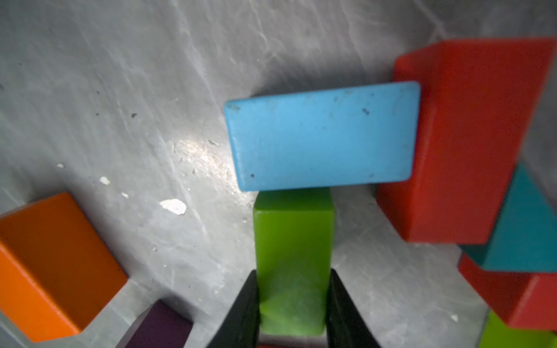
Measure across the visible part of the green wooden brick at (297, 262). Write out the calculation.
True size ≈ 2.8 cm
Edges: (256, 264), (330, 261)
Size in the image = √((330 - 256)² + (264 - 261)²) = 74 px
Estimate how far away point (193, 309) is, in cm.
12.3
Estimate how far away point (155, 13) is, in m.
0.073
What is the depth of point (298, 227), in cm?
6.8
